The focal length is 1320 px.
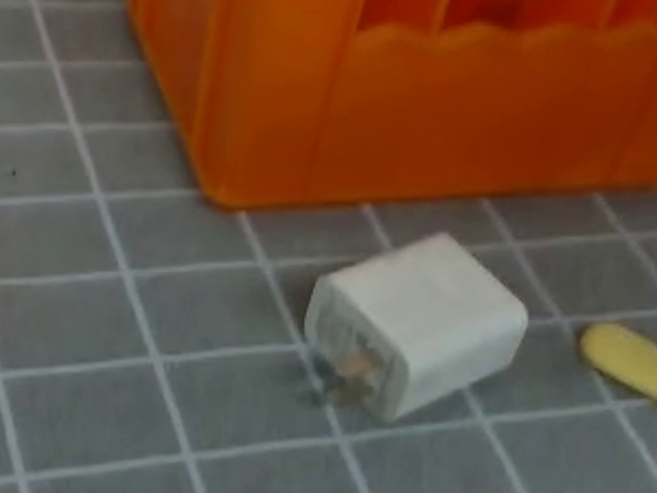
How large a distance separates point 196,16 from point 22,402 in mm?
165

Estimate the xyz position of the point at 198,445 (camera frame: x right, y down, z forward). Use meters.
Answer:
(-0.039, 0.060, 0.394)

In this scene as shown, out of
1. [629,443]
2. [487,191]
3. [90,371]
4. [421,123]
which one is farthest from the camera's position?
[487,191]

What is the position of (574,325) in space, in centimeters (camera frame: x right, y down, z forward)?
(8.9, 2.9, 48.4)

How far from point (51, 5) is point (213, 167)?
134mm

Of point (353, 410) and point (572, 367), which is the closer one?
point (353, 410)

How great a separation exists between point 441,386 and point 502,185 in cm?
12.9

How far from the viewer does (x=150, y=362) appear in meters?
0.42

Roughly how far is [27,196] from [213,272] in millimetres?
72

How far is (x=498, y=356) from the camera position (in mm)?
438

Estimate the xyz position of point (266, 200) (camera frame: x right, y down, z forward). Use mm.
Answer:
(-23, -17, 487)

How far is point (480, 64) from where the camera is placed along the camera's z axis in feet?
1.57

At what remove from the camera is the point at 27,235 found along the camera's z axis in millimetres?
450

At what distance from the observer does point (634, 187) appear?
56.1 centimetres

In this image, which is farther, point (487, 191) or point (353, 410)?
point (487, 191)

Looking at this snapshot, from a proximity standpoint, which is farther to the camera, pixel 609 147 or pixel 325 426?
pixel 609 147

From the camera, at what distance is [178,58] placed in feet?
1.67

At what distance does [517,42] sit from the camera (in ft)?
1.57

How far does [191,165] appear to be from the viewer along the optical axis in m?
0.50

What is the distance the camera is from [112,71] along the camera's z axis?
0.54 meters

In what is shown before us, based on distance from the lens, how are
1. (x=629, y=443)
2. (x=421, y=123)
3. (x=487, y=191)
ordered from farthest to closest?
1. (x=487, y=191)
2. (x=421, y=123)
3. (x=629, y=443)

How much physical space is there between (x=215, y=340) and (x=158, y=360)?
22mm
